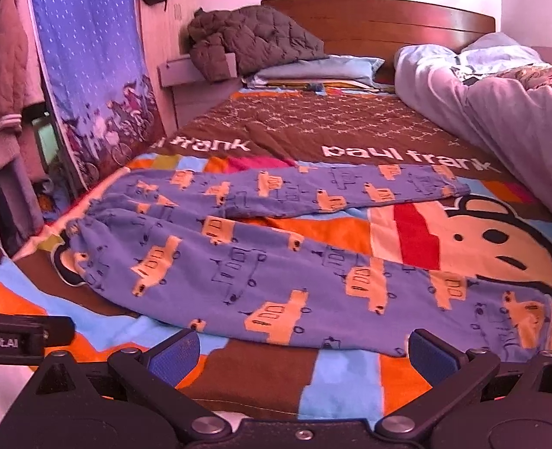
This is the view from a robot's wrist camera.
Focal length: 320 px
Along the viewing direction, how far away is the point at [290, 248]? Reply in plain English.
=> Somewhere near 15.0 inches.
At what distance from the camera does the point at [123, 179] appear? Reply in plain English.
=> That's 21.5 inches.
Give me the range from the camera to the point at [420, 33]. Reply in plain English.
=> Estimated at 61.4 inches.
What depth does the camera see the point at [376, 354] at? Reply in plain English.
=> The point at [376, 354] sits about 8.4 inches away.
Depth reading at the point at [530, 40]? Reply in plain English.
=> Approximately 45.4 inches.
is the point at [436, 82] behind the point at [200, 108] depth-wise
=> No
